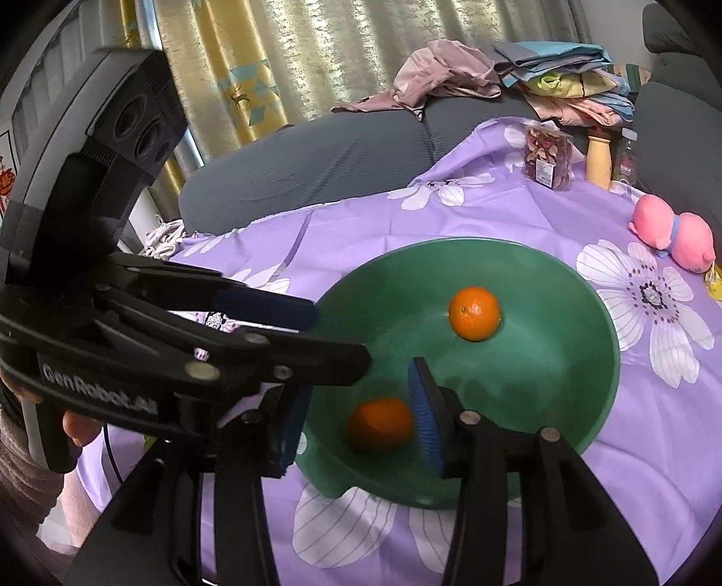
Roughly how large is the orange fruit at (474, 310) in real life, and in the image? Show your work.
Real size ≈ 4.5 cm
Endpoints: (474, 286), (474, 341)
Size in the image = 341 − 286 = 55 px
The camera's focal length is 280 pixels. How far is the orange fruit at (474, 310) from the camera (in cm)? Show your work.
Distance = focal length × real size / size in the image = 280 × 4.5 / 55 = 22.9 cm
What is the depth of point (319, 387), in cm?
18.0
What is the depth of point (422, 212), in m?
0.432
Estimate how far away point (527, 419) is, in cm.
15.6
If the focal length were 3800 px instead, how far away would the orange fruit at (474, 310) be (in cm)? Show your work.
Distance = focal length × real size / size in the image = 3800 × 4.5 / 55 = 310.9 cm
